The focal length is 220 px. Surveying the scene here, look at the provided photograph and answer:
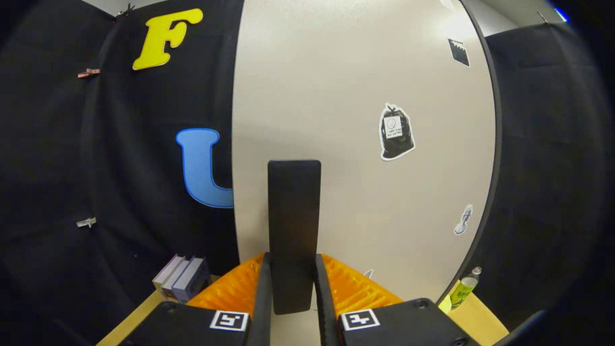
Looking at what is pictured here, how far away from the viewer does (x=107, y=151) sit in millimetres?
590

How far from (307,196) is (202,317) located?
0.093 meters

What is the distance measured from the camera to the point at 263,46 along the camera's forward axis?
14.7 cm

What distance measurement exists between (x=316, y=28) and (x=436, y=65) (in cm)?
12.7

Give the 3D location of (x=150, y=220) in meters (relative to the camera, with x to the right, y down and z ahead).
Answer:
(-0.581, 0.214, 0.660)

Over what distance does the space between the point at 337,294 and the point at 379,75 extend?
19.1 cm

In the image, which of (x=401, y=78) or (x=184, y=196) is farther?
(x=184, y=196)

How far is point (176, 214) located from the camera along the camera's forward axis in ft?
2.235

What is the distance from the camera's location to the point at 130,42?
1.822ft

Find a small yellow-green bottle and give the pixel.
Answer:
(460, 292)

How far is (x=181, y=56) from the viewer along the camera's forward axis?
0.633m

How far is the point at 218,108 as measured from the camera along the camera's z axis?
2.267 ft

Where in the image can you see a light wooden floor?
(477, 319)

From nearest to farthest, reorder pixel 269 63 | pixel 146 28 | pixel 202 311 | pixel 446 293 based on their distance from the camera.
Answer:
1. pixel 202 311
2. pixel 269 63
3. pixel 446 293
4. pixel 146 28

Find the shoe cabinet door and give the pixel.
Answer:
(345, 113)

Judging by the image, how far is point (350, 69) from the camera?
0.165 m

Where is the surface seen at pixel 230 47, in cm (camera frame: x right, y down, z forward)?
(-28.6, -53.9, 67.0)

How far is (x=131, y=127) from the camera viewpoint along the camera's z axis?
615 millimetres

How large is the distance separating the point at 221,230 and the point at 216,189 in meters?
0.173

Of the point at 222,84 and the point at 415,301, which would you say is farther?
the point at 222,84
